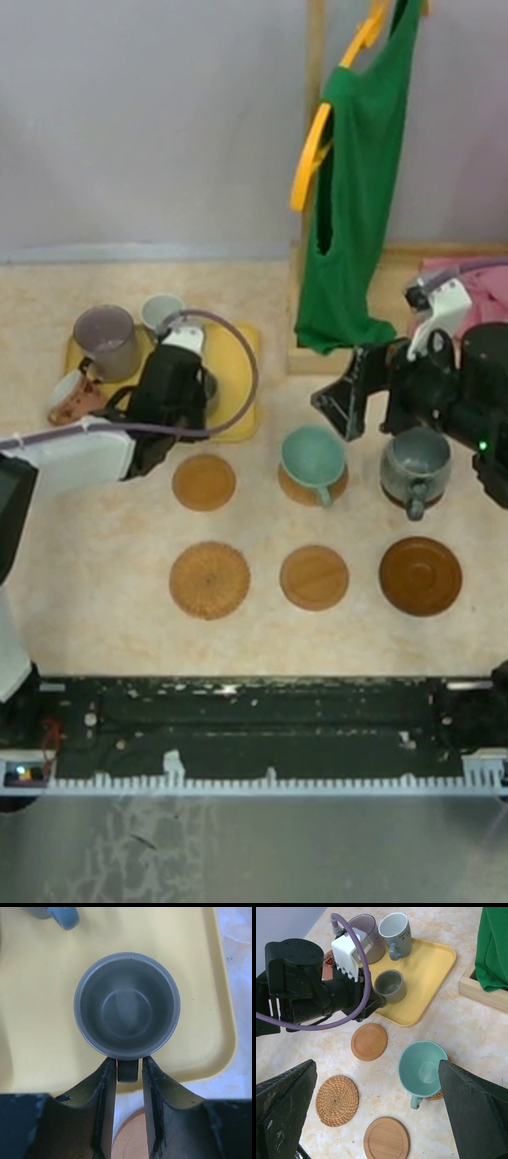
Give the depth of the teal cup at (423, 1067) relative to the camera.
roughly 39.4 centimetres
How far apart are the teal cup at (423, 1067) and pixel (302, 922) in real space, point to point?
roughly 70.0 centimetres
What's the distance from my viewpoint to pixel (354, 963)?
roughly 32.0 centimetres
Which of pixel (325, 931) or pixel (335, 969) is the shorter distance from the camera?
pixel (335, 969)
